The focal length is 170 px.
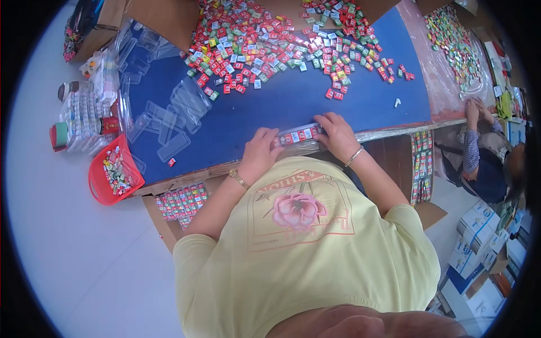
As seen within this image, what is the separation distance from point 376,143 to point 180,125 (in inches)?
29.15

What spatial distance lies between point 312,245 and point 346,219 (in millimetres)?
62

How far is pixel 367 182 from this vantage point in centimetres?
34.0

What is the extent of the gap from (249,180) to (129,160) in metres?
0.525

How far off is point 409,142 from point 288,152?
0.396 metres

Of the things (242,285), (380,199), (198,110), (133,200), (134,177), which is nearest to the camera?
(242,285)

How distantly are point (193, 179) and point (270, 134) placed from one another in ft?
0.889

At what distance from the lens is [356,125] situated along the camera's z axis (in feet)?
1.428

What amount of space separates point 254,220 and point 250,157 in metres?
0.178

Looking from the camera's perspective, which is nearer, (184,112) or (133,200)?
(184,112)

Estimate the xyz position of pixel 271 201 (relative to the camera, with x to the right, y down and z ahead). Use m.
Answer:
(0.000, 0.045, 0.263)

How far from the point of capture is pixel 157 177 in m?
0.526

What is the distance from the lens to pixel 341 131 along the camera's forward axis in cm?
36.4

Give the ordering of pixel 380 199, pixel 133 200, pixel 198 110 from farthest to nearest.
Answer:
pixel 133 200
pixel 198 110
pixel 380 199

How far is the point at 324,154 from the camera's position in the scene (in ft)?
1.495

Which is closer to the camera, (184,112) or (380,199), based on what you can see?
(380,199)

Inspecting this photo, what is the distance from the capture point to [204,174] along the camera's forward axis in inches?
18.98

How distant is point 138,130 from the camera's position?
1.538 feet

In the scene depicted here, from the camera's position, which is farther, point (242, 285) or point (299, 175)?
point (299, 175)

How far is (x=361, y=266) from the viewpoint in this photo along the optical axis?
159 millimetres

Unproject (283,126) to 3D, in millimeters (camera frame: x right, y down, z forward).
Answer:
(31, -118, 450)

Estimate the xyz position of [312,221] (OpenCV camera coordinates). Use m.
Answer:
(0.055, 0.067, 0.221)

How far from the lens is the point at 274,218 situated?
0.787 feet
